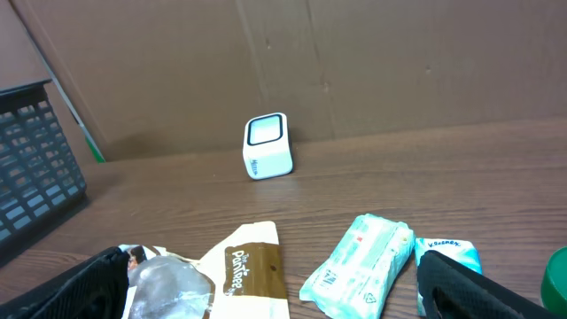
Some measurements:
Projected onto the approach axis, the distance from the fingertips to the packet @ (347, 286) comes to 126 mm.
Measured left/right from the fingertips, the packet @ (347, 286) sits 63 mm right.
